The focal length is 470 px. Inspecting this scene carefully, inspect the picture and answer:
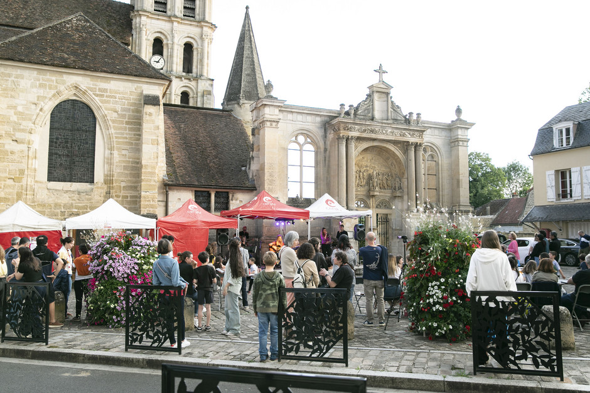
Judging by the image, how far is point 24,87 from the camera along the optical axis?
56.9ft

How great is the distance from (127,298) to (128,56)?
594 inches

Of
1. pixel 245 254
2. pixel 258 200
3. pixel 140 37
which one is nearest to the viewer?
pixel 245 254

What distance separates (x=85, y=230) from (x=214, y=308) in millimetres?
7977

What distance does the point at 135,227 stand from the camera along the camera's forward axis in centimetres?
1362

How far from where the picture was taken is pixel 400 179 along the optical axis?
946 inches

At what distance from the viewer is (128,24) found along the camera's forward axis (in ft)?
105

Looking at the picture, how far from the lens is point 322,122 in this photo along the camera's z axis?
22609mm

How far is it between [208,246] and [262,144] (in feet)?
35.6

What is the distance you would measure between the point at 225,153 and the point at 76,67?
7999mm

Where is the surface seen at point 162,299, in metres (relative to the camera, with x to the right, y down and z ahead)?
(-1.87, 1.46, 6.65)

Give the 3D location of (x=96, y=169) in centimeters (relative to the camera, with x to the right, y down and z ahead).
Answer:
(-772, -105, 1830)

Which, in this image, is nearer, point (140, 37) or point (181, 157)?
point (181, 157)

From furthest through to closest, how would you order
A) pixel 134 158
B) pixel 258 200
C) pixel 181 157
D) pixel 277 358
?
pixel 181 157 → pixel 134 158 → pixel 258 200 → pixel 277 358

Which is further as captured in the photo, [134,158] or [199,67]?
[199,67]

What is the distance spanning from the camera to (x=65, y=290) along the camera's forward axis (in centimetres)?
941

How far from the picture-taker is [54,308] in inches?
342

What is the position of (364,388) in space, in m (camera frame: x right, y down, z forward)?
(0.34, 0.96, 2.34)

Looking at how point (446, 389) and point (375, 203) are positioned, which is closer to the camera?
point (446, 389)

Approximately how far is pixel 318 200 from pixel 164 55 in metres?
21.6

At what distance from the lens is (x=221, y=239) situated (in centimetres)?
1526

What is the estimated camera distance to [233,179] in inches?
869

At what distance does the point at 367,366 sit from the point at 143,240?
17.2 feet
